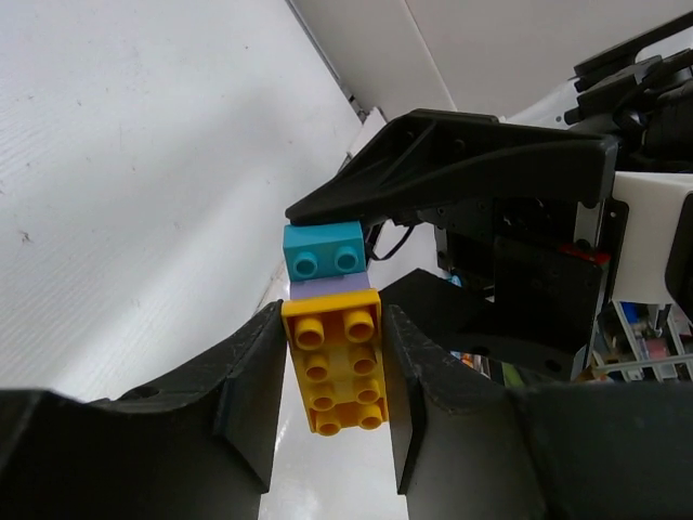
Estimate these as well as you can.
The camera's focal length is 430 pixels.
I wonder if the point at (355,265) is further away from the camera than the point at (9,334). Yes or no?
no
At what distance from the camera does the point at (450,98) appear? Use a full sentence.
The range from the camera to the point at (450,98) is 30.4 inches.
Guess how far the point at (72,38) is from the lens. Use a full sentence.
Relative to the camera, the point at (72,38) sits at a depth of 13.9 inches.
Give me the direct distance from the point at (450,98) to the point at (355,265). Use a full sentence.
The segment joining the point at (450,98) and the point at (355,265) has a length of 28.0 inches.
